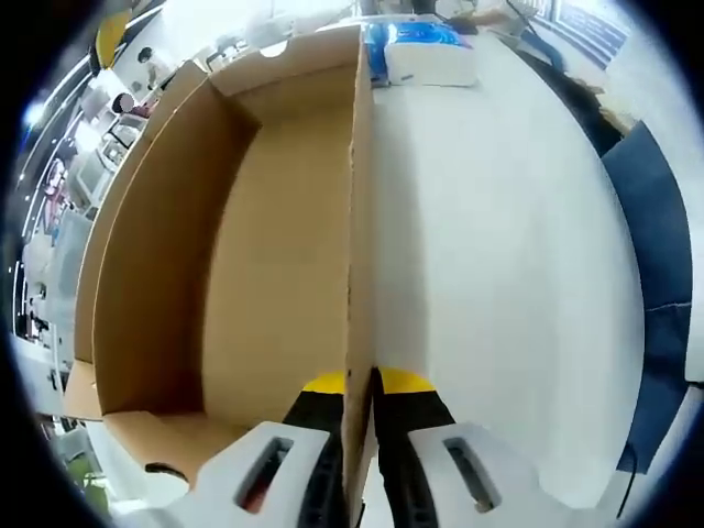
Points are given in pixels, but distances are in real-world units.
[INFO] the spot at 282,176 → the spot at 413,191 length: 0.106 m
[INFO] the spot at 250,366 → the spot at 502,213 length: 0.205 m
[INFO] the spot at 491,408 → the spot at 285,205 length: 0.198 m
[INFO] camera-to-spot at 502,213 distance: 0.141 m
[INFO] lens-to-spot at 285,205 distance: 0.164 m
